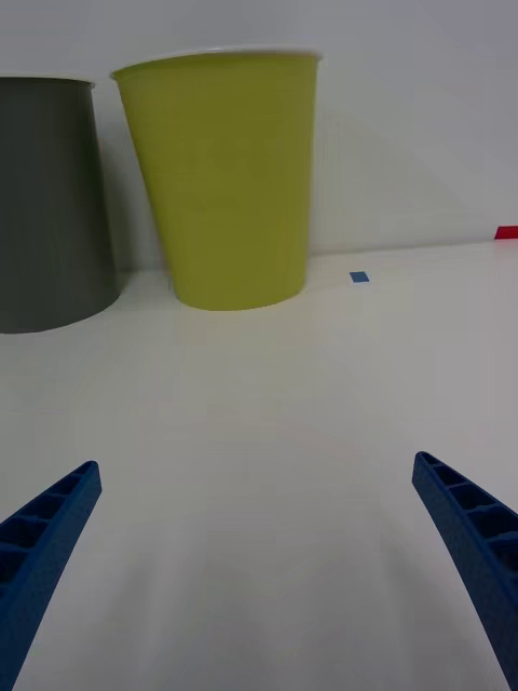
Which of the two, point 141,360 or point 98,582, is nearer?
point 98,582

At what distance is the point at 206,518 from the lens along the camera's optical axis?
0.213 meters

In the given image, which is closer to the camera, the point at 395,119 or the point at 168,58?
the point at 168,58

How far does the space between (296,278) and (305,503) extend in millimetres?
298

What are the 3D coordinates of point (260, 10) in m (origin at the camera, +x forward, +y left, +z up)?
(0.463, -0.003, 0.372)

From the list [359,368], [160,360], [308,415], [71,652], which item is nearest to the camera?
[71,652]

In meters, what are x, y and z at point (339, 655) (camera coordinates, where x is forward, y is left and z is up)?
(0.153, -0.030, -0.113)

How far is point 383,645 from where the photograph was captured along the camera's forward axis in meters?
0.155

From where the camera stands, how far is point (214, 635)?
16.3 centimetres

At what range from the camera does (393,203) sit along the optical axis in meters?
0.577

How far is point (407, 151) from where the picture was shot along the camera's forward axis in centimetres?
54.3

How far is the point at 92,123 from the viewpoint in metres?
0.429

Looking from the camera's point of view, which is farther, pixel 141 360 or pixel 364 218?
pixel 364 218

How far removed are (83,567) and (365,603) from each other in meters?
0.126

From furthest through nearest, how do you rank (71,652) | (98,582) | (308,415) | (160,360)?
(160,360), (308,415), (98,582), (71,652)

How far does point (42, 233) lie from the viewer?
40.4 centimetres

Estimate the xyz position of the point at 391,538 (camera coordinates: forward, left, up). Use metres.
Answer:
(0.194, -0.062, -0.089)

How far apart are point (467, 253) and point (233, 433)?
0.451 metres

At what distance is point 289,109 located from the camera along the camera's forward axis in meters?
0.373

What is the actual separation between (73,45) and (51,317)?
12.29 inches

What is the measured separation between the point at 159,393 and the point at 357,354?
0.161 m

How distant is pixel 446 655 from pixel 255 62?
0.394m

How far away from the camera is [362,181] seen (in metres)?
0.561
